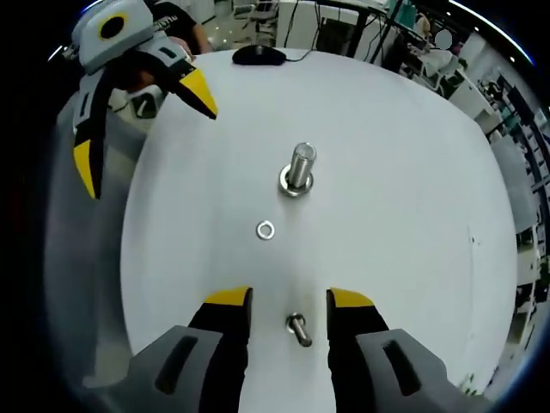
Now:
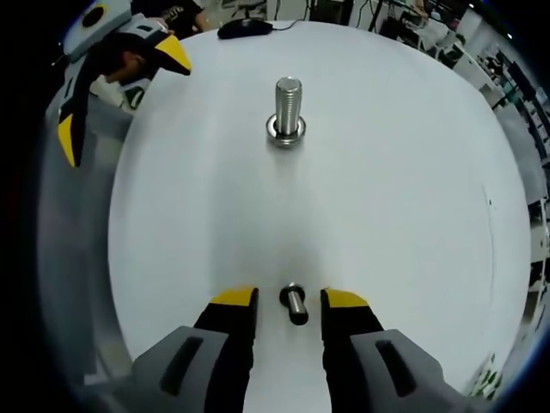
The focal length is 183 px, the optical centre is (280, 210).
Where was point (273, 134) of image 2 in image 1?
[284, 186]
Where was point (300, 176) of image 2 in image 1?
[305, 224]
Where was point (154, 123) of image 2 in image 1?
[169, 151]
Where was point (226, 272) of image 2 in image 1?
hidden
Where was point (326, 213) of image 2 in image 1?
[324, 256]
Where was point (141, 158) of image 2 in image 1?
[156, 187]
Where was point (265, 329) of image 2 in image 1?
[269, 346]
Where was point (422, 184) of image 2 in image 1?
[410, 228]
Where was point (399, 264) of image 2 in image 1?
[382, 297]
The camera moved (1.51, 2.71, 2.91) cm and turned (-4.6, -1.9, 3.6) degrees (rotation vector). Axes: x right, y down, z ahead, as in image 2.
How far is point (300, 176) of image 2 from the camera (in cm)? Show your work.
Match in image 1: (305, 224)
Lens distortion: small
With the camera's turn undone = (305, 224) rotated by (4.6, 1.9, -3.6) degrees = (312, 208)
Parallax in y = 208 - 176 = 32 px
Pixels from centre = 208 - 210 = -2 px
Depth = (focal length * move down - pixels from centre * move ahead) / parallax = (183 * 2.71 - (-2) * 2.91) / 32 = (495.93 - (-5.82)) / 32 = 501.75 / 32 = 15.7 cm
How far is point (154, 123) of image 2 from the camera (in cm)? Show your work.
Match in image 1: (169, 151)
Lens distortion: too large to triangulate
Depth by eye ~ 18.0 cm
